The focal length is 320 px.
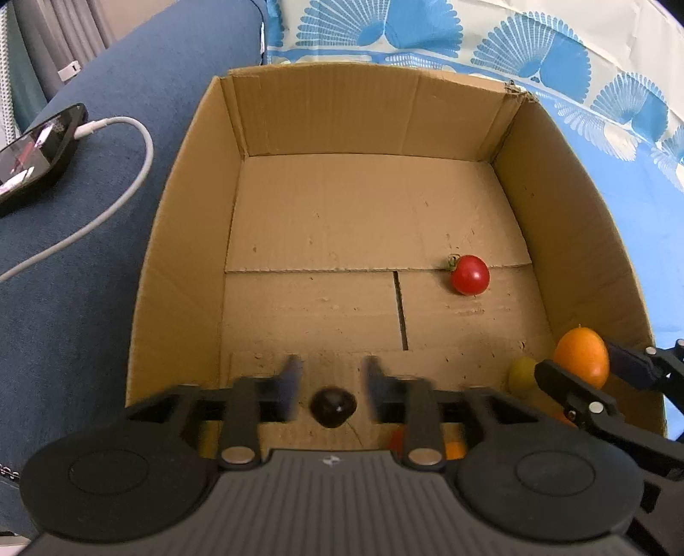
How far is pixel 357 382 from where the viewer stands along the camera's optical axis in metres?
0.213

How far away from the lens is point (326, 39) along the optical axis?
405 mm

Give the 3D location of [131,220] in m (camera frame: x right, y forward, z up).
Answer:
(-0.125, 0.164, 0.040)

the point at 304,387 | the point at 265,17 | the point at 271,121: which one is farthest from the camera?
the point at 265,17

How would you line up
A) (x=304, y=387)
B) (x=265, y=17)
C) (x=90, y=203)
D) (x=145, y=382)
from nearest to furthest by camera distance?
(x=145, y=382)
(x=90, y=203)
(x=304, y=387)
(x=265, y=17)

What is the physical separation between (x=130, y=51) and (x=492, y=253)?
0.409m

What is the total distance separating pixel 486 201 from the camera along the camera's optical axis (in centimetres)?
27.9

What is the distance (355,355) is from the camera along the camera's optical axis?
0.221m

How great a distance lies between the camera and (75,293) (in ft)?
0.426

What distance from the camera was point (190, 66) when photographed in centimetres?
22.5

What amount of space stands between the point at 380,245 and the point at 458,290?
73 mm

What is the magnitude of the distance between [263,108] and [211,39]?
14.0 centimetres

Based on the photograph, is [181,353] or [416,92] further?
[416,92]

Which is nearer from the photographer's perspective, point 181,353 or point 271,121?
point 181,353

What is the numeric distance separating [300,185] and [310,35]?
0.333 meters

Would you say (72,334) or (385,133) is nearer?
(72,334)

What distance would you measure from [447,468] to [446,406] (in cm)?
3.8

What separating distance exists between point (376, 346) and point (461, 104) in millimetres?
224

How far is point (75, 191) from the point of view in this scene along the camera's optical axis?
13.5 cm

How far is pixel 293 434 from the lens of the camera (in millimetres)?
195

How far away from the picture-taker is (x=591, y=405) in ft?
0.321

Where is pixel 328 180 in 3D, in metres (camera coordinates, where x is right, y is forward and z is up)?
(-0.005, 0.283, 0.097)

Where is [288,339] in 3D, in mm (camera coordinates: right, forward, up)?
(-32, 224, -39)
